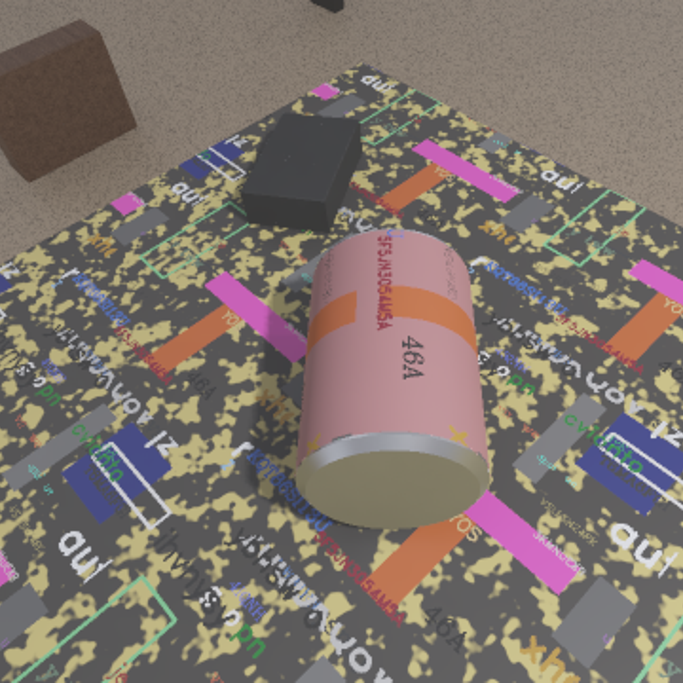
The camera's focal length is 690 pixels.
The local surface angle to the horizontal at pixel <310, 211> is 90°.
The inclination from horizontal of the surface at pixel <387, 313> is 1°.
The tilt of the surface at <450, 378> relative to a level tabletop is 40°.
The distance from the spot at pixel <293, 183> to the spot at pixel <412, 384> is 19 centimetres.
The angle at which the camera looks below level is 51°.
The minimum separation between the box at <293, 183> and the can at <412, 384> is 7 centimetres.
